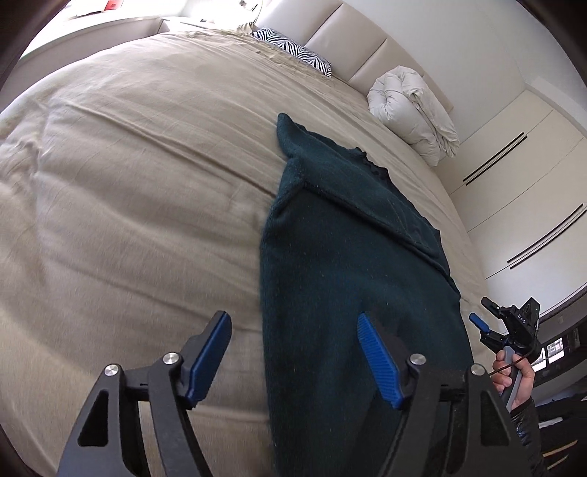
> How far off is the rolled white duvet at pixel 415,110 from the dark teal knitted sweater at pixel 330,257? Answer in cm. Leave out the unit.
139.2
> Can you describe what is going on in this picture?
A dark garment is spread out on a bed with a beige sheet, and a bundle of white bedding rests near the headboard. Two black gripper fingers with blue tips reach in from the bottom edge. On the right, a person's hand holds another black device with blue tips.
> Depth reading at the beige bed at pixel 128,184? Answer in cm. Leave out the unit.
13.6
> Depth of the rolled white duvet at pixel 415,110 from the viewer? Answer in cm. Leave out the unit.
102.8
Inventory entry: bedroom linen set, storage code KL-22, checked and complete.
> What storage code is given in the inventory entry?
The storage code is KL-22.
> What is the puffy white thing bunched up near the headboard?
It looks like a bundled white duvet.
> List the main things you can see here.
Bed, sheet, headboard, dark garment, white bedding, patterned fabric, cabinets with dark handles, grippers, a hand
